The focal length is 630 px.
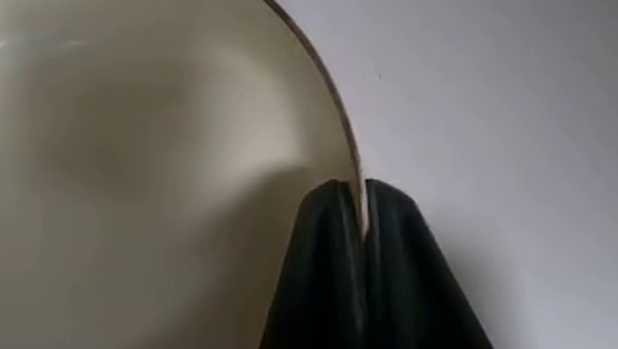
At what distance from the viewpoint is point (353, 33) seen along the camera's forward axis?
143mm

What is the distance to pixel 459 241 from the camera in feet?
0.404

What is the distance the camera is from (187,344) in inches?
5.78

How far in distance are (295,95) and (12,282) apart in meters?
0.085

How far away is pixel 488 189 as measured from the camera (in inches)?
4.93

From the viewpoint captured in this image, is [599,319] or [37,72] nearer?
[599,319]

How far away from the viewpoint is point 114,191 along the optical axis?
15.7cm

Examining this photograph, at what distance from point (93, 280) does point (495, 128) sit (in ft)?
0.329

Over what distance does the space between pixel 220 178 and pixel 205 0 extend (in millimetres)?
41

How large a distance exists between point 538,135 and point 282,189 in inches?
2.18

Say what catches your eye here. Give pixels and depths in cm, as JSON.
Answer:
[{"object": "dish", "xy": [25, 238], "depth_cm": 15.7}]

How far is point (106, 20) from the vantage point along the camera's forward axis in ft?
0.514

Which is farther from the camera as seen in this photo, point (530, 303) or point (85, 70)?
point (85, 70)

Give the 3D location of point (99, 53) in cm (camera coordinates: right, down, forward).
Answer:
(-5.2, -3.0, 16.0)

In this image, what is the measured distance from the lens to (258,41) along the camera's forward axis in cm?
14.3

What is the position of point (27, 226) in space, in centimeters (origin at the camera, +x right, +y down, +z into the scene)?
(-7.0, 1.3, 15.8)

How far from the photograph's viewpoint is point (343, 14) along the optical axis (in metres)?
0.144
